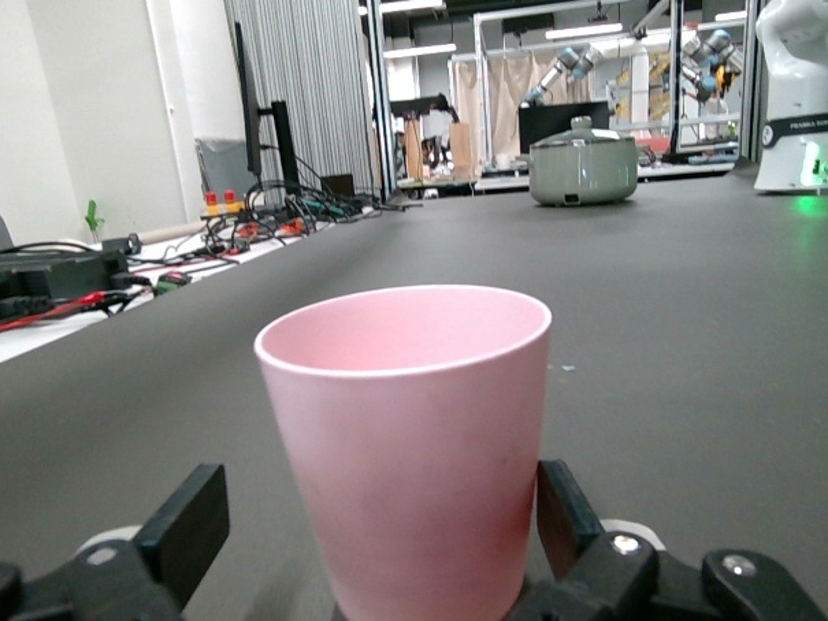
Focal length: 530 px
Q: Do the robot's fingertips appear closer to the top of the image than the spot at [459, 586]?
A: yes
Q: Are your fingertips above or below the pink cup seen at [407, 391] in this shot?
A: below
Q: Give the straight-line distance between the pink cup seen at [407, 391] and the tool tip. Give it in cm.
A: 7.6
